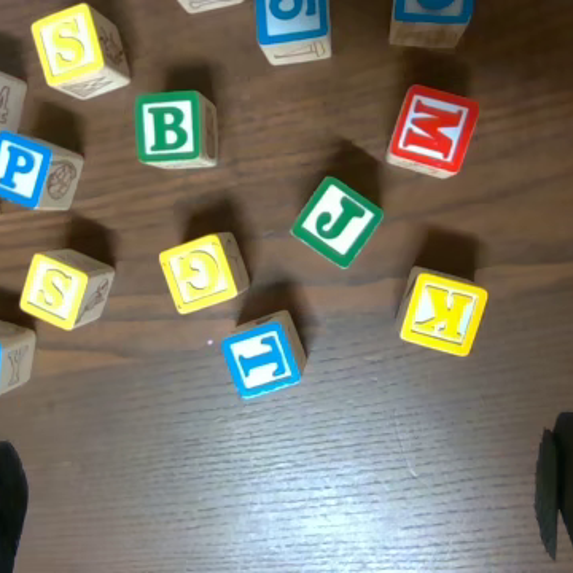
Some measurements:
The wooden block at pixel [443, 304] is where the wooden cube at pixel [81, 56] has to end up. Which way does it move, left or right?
right
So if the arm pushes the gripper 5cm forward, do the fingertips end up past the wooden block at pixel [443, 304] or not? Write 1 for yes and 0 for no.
0
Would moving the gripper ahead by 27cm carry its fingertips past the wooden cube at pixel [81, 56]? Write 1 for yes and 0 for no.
1
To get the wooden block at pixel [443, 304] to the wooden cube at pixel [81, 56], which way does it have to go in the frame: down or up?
up
